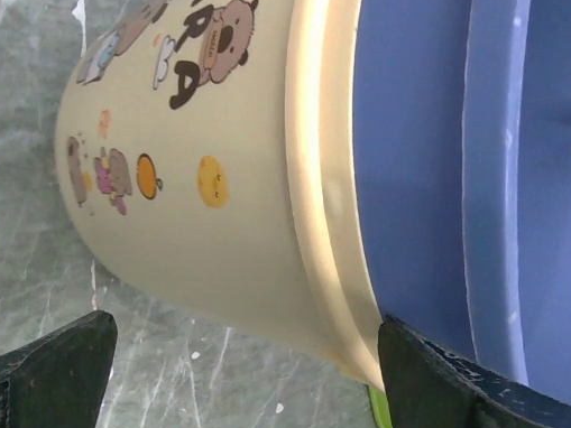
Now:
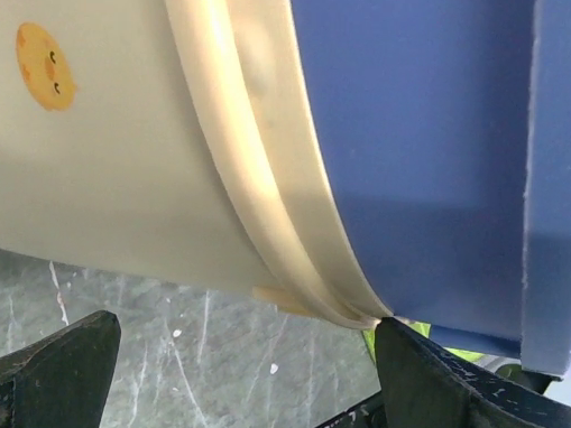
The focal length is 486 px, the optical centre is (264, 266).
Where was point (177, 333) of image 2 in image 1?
[196, 355]
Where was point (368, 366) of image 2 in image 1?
[369, 424]
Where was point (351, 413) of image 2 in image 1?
out of view
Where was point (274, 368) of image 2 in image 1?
[280, 407]
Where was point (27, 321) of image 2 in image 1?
[60, 315]
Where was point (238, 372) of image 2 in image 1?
[245, 405]
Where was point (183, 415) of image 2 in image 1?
out of view
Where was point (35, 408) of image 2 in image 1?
on the gripper
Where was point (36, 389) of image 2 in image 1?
on the gripper
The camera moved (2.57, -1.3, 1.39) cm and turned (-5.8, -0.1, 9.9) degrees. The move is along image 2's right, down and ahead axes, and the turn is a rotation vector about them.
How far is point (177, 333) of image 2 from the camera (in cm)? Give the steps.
Match in image 1: (196, 355)
Lens distortion: small
With the camera's turn undone = (196, 355) rotated by (5.8, 0.1, -9.9) degrees = (210, 315)
Shift in x = 210 − 177 = 33 px
Pixels from centre = 210 − 264 = -54 px
Depth = (focal length × move right − pixels from centre × move ahead) ÷ shift = (486 × 2.57 − (-54) × 1.39) ÷ 33 = (1249.02 − (-75.06)) ÷ 33 = 1324.08 ÷ 33 = 40.1 cm
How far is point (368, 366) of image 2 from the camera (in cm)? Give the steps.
Match in image 1: (369, 424)
Lens distortion: small
With the camera's turn undone = (369, 424) rotated by (5.8, 0.1, -9.9) degrees = (388, 352)
Shift in x = 388 − 368 = 20 px
Pixels from centre = 388 − 264 = 124 px
Depth = (focal length × move right − pixels from centre × move ahead) ÷ shift = (486 × 2.57 − 124 × 1.39) ÷ 20 = (1249.02 − 172.36) ÷ 20 = 1076.66 ÷ 20 = 53.8 cm
